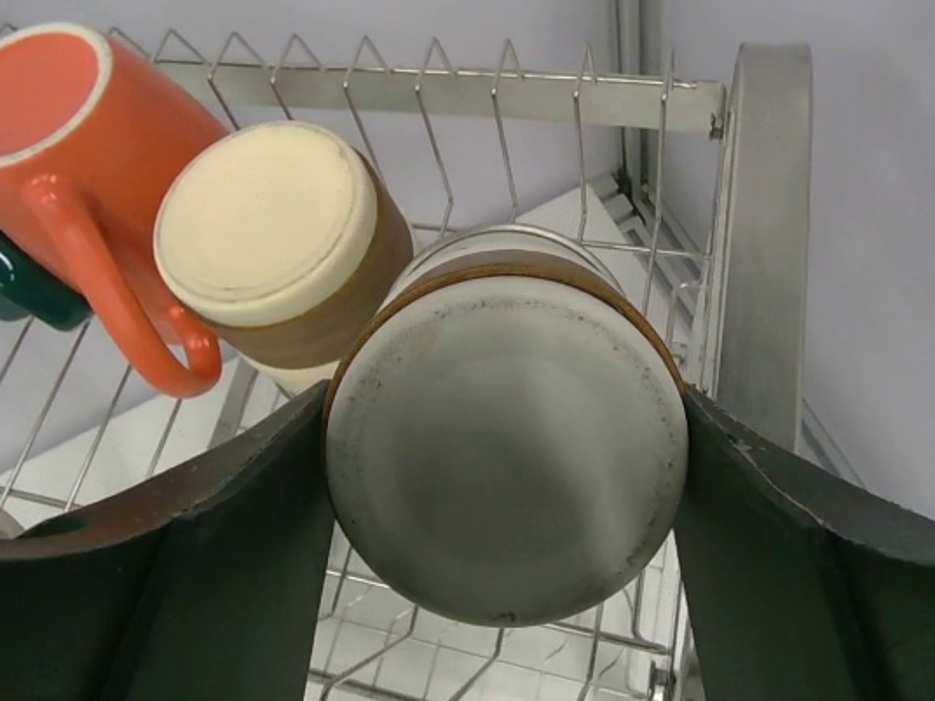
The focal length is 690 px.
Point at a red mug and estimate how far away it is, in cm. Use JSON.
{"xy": [82, 135], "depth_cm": 19.4}
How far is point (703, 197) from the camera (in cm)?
58.4
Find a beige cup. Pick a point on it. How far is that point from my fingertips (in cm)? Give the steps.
Where the fingertips would meet: at (506, 391), depth ≈ 14.9 cm
Beige cup: at (281, 232), depth ≈ 19.1 cm
Ahead = object depth − fingertip depth = 19.1 − 14.9 = 4.2 cm
Right of the fingertips ≈ -6.4 cm
Down from the fingertips ≈ -3.9 cm
Distance = √(ahead² + right² + down²) = √(4.2² + (-6.4)² + (-3.9)²) = 8.6 cm
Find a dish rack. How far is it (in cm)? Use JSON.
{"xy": [386, 654], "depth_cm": 50.9}
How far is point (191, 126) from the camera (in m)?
0.226
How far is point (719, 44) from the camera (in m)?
0.444
